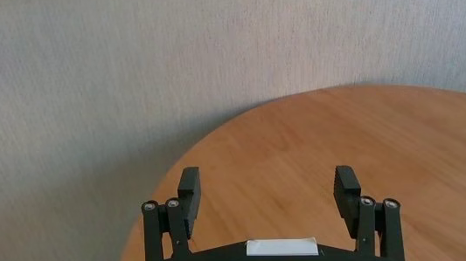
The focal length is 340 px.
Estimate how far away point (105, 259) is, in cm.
61.0
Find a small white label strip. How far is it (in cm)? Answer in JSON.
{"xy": [303, 246], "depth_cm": 10.7}
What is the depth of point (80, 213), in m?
0.556
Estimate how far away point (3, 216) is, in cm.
52.0
